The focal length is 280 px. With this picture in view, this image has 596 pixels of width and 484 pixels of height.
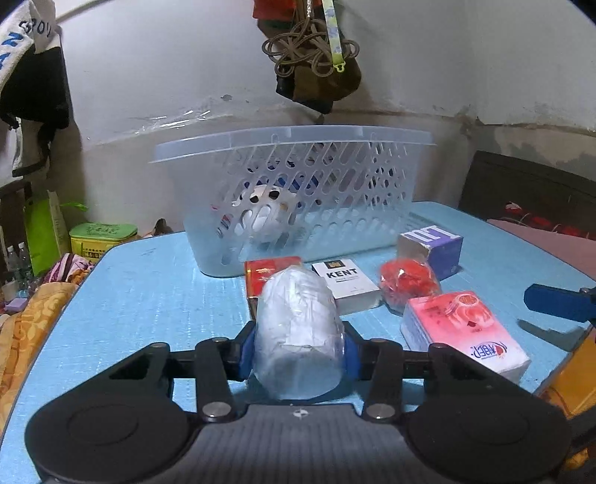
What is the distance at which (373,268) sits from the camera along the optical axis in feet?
0.851

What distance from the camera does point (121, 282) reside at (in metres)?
0.257

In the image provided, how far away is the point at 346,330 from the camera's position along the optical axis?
0.428ft

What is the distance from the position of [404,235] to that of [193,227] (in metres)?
0.184

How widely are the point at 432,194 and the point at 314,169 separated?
3.866 ft

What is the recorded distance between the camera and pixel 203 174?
0.657 feet

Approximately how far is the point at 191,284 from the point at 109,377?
188 millimetres

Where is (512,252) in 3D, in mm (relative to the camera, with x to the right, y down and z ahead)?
(276, -16, 278)

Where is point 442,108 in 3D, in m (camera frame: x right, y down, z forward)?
(0.679, -0.729, 1.022)

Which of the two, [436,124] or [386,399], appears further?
[436,124]

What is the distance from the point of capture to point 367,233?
28.3cm

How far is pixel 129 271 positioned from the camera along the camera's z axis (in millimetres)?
278

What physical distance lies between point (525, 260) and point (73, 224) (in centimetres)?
139.1

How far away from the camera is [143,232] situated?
98.6 centimetres

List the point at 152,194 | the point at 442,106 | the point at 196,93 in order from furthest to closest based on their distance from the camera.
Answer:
the point at 442,106 → the point at 152,194 → the point at 196,93

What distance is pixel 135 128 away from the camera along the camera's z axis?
0.822 meters

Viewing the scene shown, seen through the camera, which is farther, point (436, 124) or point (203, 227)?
point (436, 124)

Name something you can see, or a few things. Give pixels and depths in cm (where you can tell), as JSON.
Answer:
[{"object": "blue table", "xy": [160, 298], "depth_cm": 22.8}, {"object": "plastic-wrapped white roll", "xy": [298, 327], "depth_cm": 12.0}, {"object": "red box", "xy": [266, 271]}]
